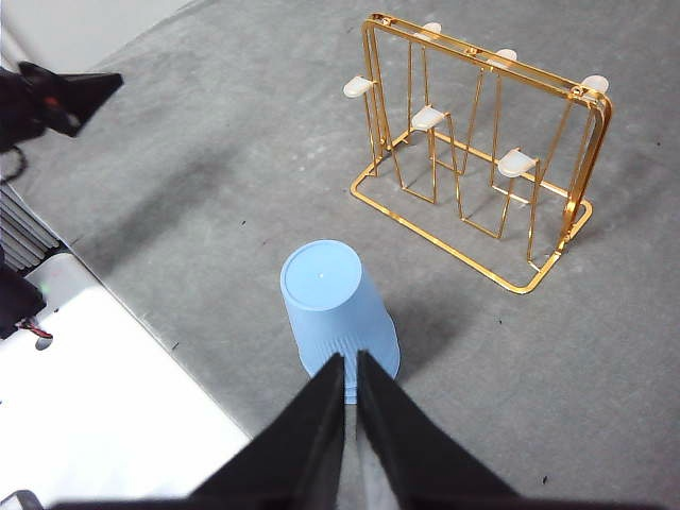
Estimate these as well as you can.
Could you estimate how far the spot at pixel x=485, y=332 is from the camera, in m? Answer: 0.427 meters.
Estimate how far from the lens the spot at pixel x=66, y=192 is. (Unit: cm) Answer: 63.5 centimeters.
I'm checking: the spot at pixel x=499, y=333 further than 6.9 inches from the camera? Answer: Yes.
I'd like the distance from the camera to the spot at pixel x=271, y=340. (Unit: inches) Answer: 18.1 inches.
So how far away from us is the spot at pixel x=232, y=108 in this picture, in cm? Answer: 67.5 centimeters.
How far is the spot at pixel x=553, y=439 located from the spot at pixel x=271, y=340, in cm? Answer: 25.5 centimeters.
